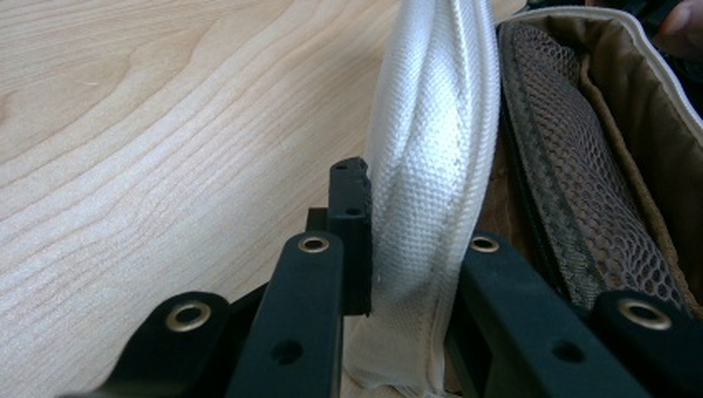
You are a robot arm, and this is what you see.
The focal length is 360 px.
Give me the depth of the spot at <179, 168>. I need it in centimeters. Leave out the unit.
14.8
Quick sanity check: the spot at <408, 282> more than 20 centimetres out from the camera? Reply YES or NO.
NO.
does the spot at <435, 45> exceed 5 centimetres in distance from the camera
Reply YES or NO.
YES.
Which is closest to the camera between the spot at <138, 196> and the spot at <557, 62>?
spot at <138, 196>
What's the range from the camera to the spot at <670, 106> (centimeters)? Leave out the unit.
14.2
